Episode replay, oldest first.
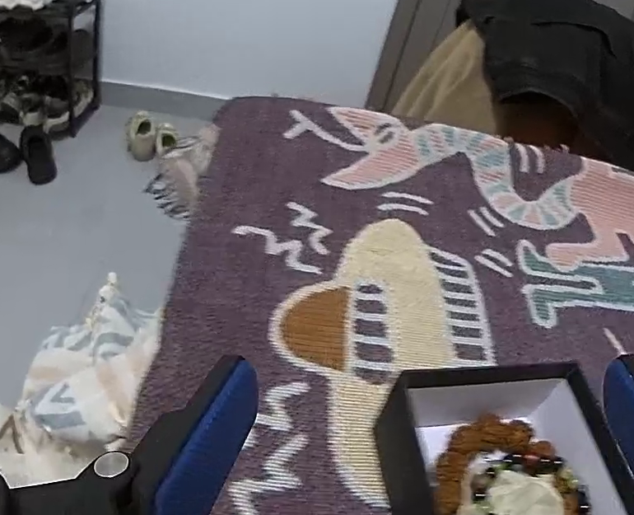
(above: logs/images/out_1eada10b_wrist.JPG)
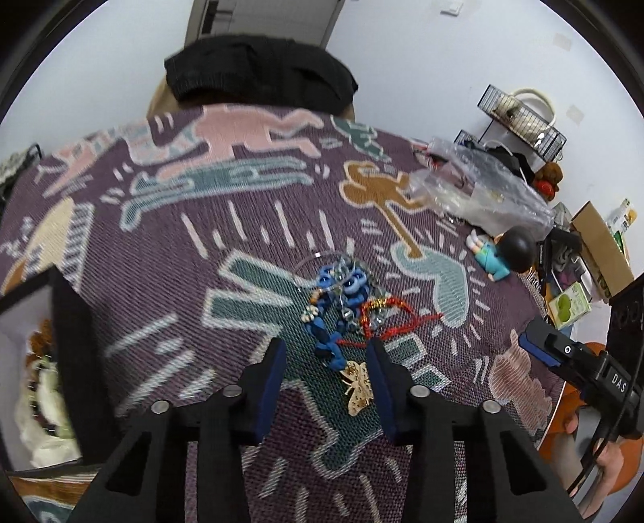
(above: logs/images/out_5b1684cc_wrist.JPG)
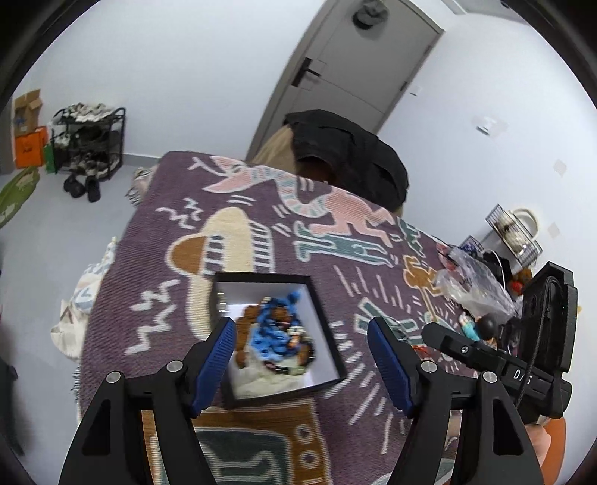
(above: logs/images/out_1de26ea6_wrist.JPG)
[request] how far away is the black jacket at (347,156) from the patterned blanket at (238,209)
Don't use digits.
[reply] Forty-five centimetres
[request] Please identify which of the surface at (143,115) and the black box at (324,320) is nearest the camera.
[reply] The black box at (324,320)
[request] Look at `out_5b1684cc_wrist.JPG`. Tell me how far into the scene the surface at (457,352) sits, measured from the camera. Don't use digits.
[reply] Twenty-one centimetres
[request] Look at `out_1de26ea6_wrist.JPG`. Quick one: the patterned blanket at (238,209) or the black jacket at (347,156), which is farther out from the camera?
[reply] The black jacket
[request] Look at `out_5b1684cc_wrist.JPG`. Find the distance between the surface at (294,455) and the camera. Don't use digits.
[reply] Thirteen centimetres
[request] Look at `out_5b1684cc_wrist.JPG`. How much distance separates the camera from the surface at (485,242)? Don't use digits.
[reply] Thirty-two centimetres
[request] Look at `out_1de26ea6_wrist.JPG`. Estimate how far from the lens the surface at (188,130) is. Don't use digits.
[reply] One hundred thirty-one centimetres
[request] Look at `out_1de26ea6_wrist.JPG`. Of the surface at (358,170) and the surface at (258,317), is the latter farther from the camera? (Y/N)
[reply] N
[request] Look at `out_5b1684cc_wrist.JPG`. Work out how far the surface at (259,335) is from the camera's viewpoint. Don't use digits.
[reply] Sixteen centimetres
